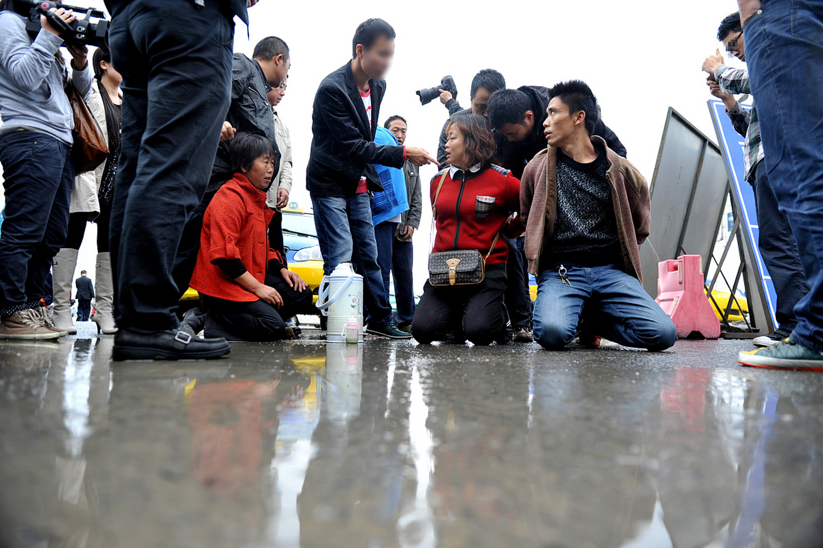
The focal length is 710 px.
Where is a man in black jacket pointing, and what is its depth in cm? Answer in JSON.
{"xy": [356, 165], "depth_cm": 372.9}
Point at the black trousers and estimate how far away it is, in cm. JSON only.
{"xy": [779, 250], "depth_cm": 331.6}
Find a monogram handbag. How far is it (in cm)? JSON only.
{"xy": [457, 260], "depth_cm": 342.7}
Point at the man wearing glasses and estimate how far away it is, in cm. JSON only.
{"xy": [757, 177], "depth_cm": 331.8}
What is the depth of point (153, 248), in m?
2.15
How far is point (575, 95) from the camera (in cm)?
331.3
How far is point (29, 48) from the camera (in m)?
2.96
